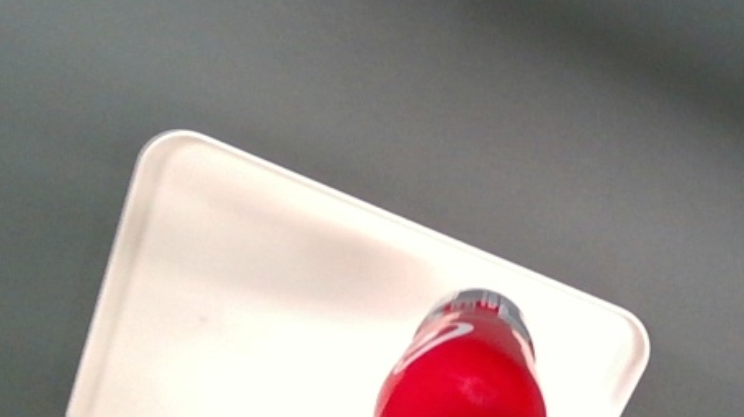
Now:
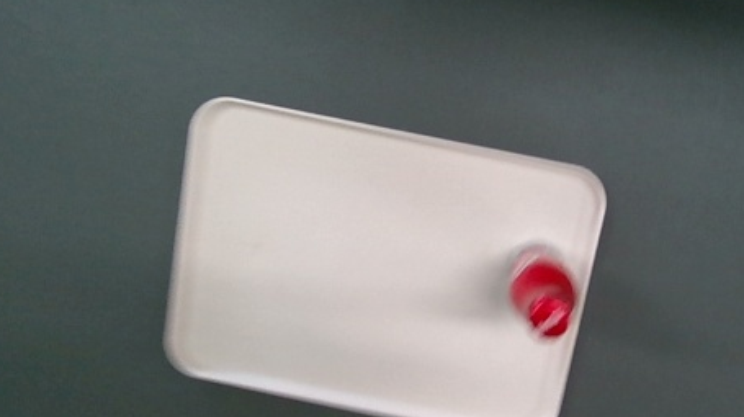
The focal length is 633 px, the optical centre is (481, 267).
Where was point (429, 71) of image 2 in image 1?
[462, 152]
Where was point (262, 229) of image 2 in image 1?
[210, 301]
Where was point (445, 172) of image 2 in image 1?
[456, 280]
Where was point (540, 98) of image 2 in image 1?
[593, 216]
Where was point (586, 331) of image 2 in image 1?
out of view
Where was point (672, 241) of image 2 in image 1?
[708, 410]
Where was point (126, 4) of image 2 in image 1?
out of view
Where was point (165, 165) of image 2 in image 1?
[95, 197]
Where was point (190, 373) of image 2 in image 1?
out of view
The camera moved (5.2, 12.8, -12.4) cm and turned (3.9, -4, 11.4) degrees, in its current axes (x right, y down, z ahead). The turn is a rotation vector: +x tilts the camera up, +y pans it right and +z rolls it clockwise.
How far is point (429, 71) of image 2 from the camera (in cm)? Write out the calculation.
Match in image 1: (462, 152)
Lens distortion: small
Without the rotation = (462, 152) rotated by (-3.9, 4, -11.4) degrees = (488, 197)
Disparity in y = 197 - 71 = 126 px
Pixels from centre = 197 - 267 = -70 px
Depth = (focal length * move down - pixels from centre * move ahead) / disparity = (633 * 12.8 - (-70) * (-12.4)) / 126 = (8102.4 - 868) / 126 = 7234.4 / 126 = 57.4 cm
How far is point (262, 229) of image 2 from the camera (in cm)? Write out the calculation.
Match in image 1: (210, 301)
Lens distortion: small
Without the rotation = (210, 301) rotated by (-3.9, 4, -11.4) degrees = (274, 391)
Disparity in y = 391 - 229 = 162 px
Pixels from centre = 391 - 267 = 124 px
Depth = (focal length * move down - pixels from centre * move ahead) / disparity = (633 * 12.8 - 124 * (-12.4)) / 162 = (8102.4 - (-1537.6)) / 162 = 9640 / 162 = 59.5 cm
